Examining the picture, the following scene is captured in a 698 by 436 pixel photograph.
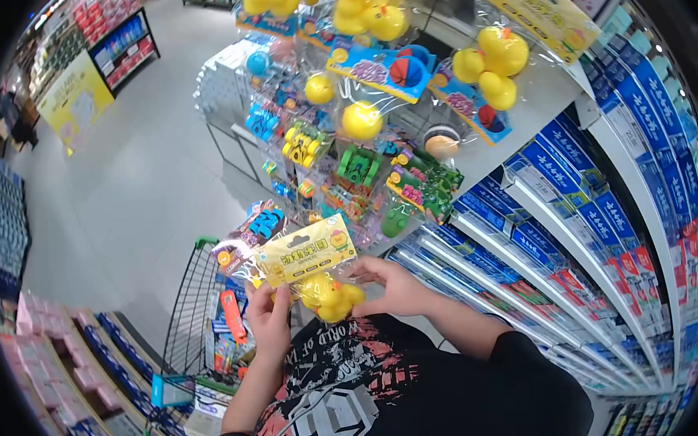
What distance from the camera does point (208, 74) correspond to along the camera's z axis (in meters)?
0.748

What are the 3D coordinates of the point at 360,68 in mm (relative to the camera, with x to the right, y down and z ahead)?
(13, -190, 276)

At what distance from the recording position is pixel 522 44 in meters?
0.160

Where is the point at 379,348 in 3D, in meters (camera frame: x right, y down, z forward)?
(0.045, 0.204, 0.347)

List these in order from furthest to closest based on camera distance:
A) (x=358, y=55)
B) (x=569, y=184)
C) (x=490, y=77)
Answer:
(x=569, y=184), (x=358, y=55), (x=490, y=77)

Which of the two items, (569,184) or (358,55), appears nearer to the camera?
(358,55)

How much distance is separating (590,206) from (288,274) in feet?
1.903

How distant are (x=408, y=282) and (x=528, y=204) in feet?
1.056

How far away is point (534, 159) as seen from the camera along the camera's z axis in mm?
346

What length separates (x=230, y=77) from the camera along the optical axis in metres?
0.678

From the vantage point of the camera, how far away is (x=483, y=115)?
0.906 ft

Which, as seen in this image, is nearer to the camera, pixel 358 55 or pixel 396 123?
pixel 358 55

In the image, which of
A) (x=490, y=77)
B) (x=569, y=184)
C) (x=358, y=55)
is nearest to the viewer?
(x=490, y=77)

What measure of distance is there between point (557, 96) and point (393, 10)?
0.259m

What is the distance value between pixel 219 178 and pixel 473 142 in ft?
5.541

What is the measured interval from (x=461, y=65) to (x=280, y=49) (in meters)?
0.328

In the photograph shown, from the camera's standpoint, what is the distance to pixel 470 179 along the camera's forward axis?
0.423 m

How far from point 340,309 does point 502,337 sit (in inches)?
10.80

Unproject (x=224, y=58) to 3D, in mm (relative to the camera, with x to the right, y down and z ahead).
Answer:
(-432, -539, 639)

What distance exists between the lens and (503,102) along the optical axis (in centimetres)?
22.1

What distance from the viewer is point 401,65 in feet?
0.849

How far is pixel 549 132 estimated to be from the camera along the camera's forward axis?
319 millimetres

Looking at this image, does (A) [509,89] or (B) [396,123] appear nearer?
(A) [509,89]
